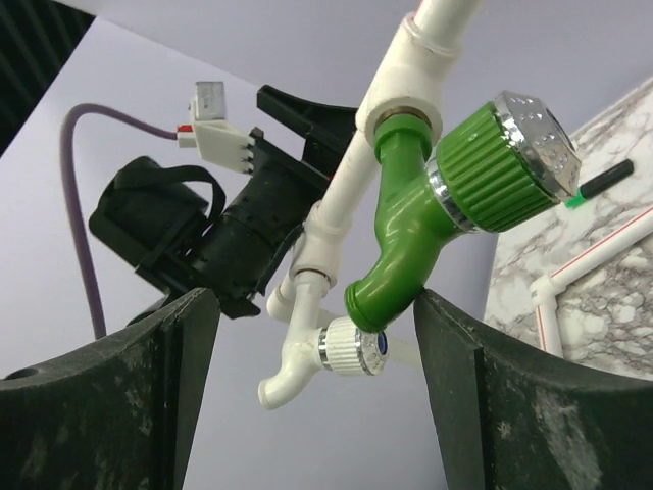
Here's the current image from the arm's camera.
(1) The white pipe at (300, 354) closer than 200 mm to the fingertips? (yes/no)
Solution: yes
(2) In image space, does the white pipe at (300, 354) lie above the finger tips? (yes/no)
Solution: no
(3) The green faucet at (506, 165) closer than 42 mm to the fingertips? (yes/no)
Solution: no
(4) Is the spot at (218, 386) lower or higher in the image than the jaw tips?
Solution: lower
